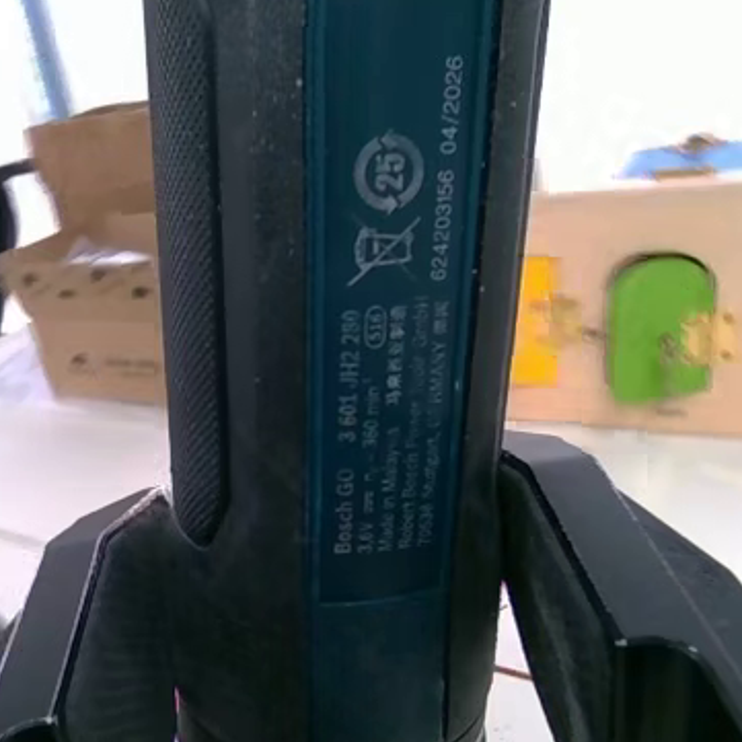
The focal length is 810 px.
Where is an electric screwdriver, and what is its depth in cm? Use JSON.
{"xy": [338, 99], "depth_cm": 6.2}
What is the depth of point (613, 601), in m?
0.063
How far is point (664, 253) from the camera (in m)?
0.385
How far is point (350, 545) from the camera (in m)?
0.076
